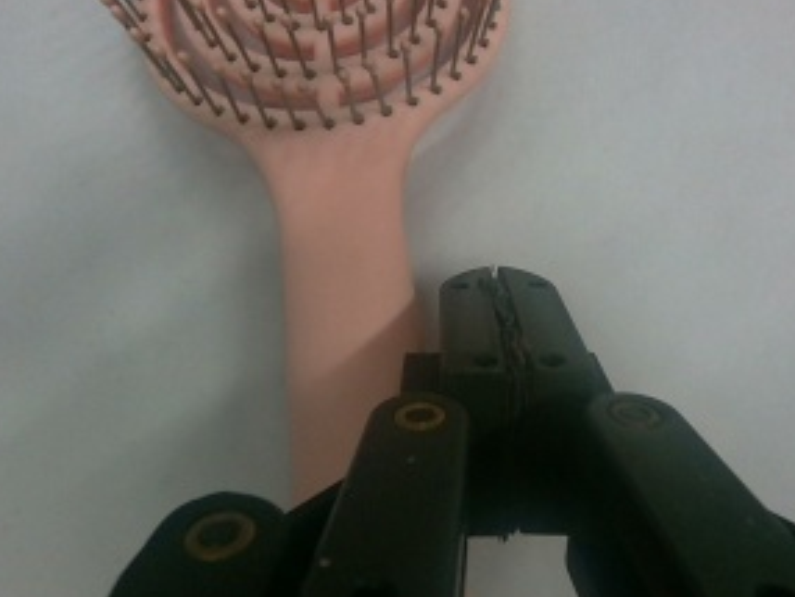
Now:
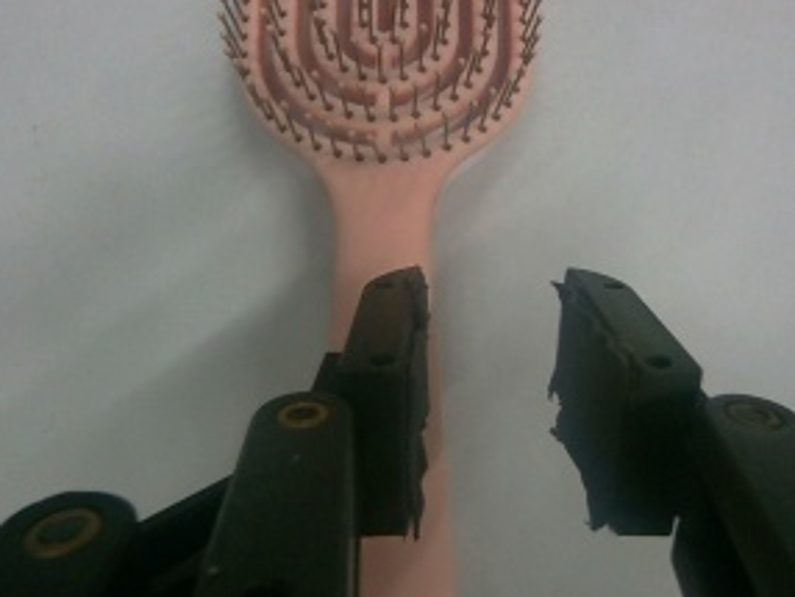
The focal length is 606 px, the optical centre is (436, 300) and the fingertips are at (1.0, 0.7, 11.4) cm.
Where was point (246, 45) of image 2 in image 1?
[143, 5]
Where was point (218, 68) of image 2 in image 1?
[107, 42]
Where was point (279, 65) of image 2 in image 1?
[186, 23]
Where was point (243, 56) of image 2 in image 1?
[141, 20]
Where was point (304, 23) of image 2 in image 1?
out of view
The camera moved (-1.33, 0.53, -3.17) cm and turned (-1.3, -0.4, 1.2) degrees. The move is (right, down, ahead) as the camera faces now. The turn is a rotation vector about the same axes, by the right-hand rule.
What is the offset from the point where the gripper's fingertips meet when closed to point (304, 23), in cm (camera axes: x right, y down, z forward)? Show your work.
Match in image 1: out of view, so can't triangulate
Depth by eye ≈ 13.7 cm
Right of the camera = (x - centre x) · depth / focal length = (304 - 436) · 13.7 / 606 = -3.0 cm
Down from the camera = (y - centre y) · depth / focal length = (23 - 300) · 13.7 / 606 = -6.3 cm
From the fingertips = (right, down, depth) - fingertips = (-3.0, -6.3, 13.7) - (1.0, 0.7, 11.4) = (-4.0, -7.0, 2.3) cm
Between the fingers? no
